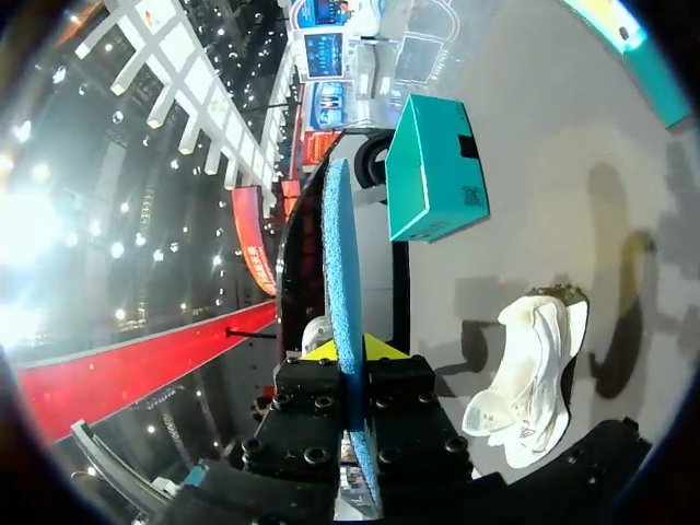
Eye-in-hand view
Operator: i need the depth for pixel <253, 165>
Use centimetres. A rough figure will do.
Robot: About 702 cm
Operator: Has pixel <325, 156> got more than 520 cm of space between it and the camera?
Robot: No
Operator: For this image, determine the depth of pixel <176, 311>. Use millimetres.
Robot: About 4631 mm
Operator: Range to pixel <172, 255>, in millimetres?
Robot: About 4675 mm
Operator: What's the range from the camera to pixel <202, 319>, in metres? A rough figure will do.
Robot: About 5.43 m
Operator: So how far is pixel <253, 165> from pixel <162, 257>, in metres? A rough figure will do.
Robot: About 4.29 m
